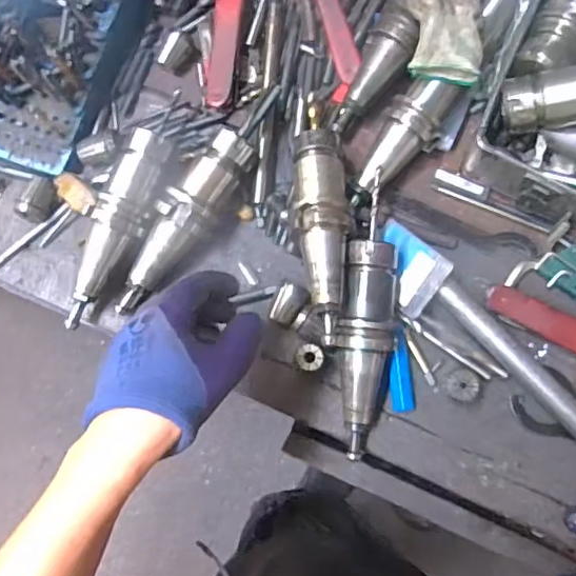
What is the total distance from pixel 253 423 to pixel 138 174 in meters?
0.850

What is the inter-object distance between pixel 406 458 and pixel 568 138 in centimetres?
32.3

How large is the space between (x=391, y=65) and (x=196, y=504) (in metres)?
1.044

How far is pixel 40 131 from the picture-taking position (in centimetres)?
58.2

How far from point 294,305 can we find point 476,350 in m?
0.176

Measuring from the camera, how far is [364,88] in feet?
1.838

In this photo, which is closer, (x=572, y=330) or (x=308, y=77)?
(x=572, y=330)

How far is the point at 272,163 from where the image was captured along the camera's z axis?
0.585 metres

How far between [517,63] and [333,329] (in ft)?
0.959

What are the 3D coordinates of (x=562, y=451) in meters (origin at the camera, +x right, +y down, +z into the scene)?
(0.257, 0.152, 0.535)

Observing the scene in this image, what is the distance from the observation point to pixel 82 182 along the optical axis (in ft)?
1.920

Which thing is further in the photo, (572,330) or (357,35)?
(357,35)

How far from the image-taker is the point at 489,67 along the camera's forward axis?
1.835 ft

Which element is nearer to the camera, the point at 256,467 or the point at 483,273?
the point at 483,273

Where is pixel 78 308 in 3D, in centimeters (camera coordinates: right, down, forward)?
(-19.3, 1.8, 55.2)

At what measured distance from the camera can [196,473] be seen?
50.99 inches

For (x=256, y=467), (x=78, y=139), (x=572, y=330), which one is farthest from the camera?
(x=256, y=467)

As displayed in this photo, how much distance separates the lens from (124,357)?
1.288 ft

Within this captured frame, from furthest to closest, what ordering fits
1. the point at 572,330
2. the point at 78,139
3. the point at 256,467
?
the point at 256,467, the point at 78,139, the point at 572,330

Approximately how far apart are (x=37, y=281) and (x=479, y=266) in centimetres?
43.1

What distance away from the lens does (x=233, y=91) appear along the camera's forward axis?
585 mm

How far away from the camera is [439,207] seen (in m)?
0.574

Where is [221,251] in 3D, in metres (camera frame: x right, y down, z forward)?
(-0.064, -0.036, 0.575)
